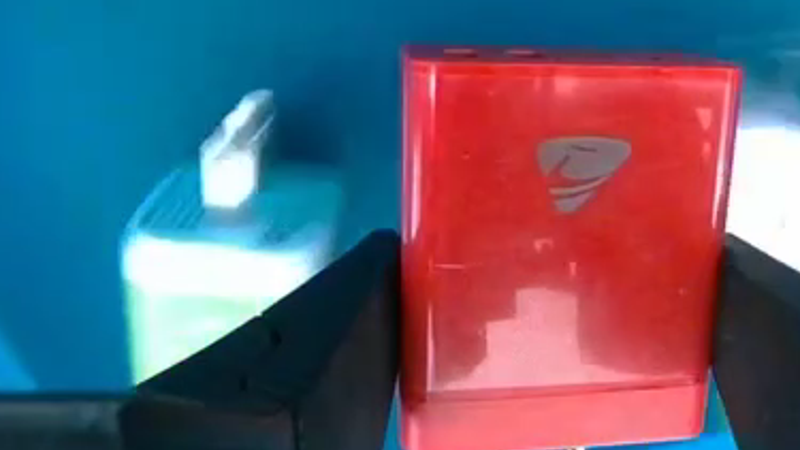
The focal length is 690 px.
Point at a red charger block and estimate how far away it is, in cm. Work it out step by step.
Location: (564, 252)
Edge pixels: (402, 269), (718, 277)
Apparent size = sqrt((718 - 402)^2 + (277 - 269)^2) = 316 px
Real size: about 4.3 cm
Distance from the camera = focal length * real size / apparent size = 690 * 4.3 / 316 = 9.4 cm
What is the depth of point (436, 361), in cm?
9.0
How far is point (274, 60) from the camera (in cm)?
13.5
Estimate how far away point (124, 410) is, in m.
0.04
